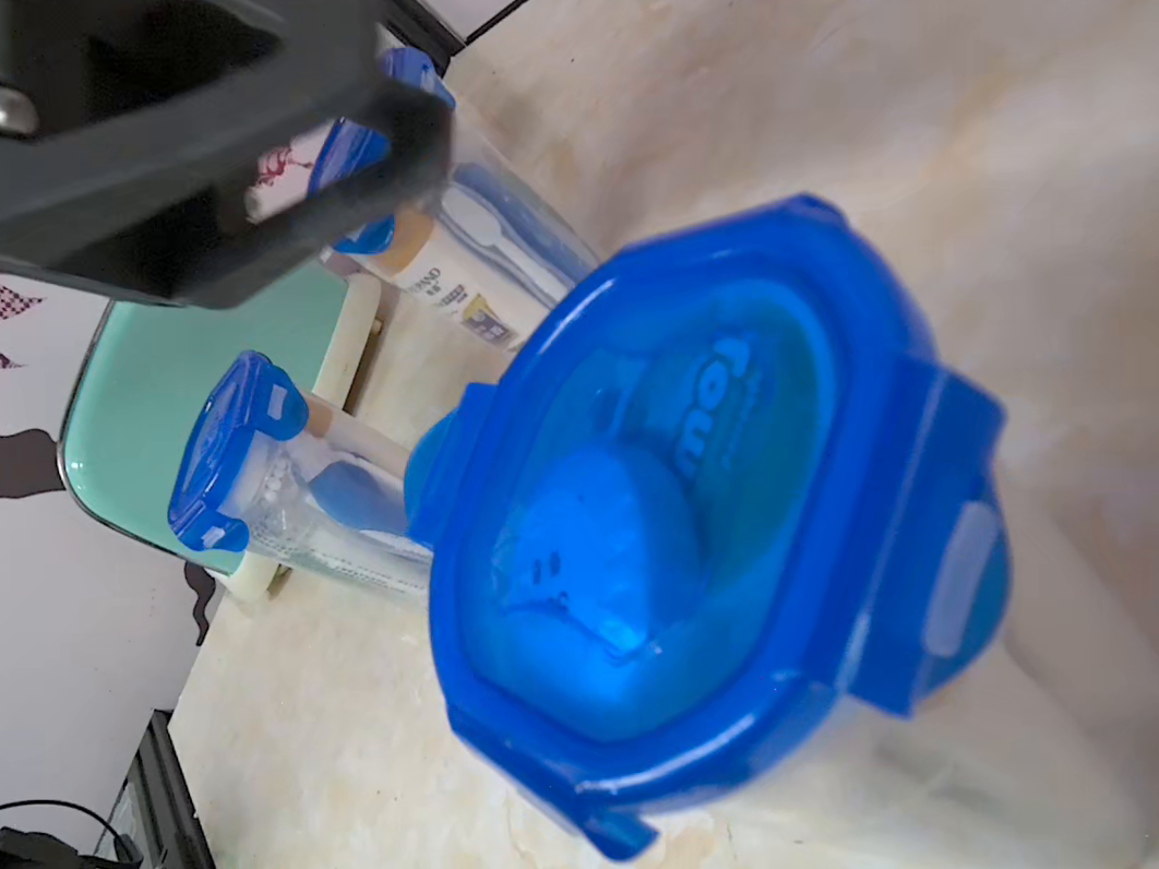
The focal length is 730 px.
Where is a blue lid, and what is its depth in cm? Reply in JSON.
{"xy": [254, 402], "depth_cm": 31.4}
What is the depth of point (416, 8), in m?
0.763
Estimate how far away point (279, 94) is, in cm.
13.2
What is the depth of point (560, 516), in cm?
11.5
